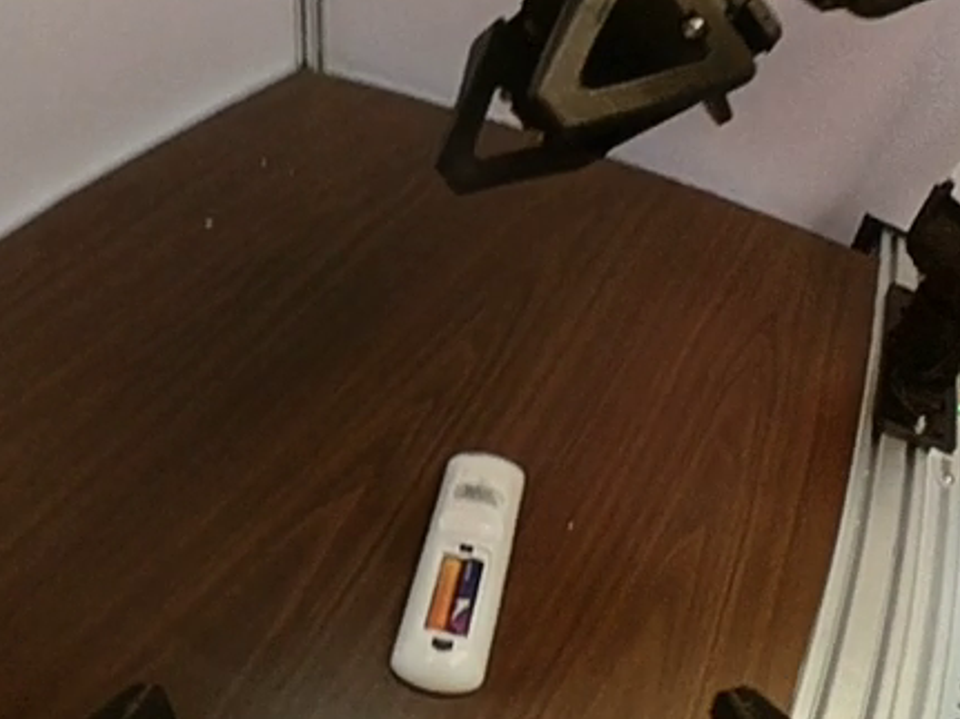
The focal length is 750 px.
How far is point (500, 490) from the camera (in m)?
0.405
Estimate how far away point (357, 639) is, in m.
0.357
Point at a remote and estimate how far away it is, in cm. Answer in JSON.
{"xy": [455, 591], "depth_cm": 35.9}
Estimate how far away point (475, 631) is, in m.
0.345
